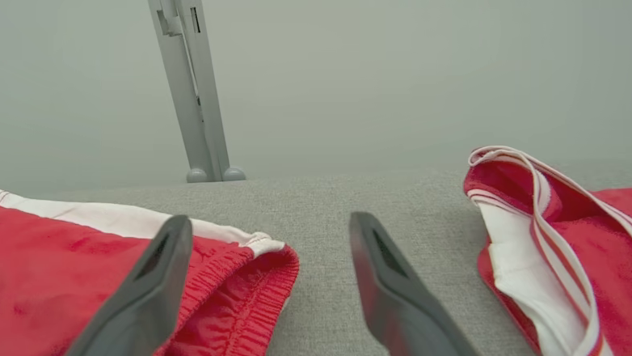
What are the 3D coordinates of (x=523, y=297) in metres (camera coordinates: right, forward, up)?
(0.099, 0.206, -0.058)

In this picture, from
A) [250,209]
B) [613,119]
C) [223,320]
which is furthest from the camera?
[613,119]

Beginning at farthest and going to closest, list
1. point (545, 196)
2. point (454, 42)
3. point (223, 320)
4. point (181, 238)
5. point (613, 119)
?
point (613, 119) → point (454, 42) → point (545, 196) → point (223, 320) → point (181, 238)

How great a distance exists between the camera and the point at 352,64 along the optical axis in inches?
23.83

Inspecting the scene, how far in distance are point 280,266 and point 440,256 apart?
0.115 metres

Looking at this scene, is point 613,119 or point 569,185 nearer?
point 569,185

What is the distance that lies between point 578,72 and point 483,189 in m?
0.468

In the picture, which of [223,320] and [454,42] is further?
[454,42]

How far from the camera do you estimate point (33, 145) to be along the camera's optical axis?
2.178 feet

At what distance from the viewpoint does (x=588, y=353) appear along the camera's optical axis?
0.545ft

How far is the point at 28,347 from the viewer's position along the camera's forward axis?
0.153 metres

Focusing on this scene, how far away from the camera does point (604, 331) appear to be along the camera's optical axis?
0.175 m

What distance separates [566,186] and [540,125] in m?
0.459

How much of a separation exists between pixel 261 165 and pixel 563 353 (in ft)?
1.814

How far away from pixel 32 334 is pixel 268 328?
10.8cm

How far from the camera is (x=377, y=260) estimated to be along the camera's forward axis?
0.091 metres

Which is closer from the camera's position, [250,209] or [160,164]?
[250,209]

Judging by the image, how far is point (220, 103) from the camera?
63.3 cm

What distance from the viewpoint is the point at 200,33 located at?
580 millimetres

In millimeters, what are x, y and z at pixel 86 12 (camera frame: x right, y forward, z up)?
(-345, 565, 252)

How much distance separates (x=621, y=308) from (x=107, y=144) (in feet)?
2.314

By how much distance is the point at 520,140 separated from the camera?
2.192 ft

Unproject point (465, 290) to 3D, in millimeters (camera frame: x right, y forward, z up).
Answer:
(85, 241, -65)
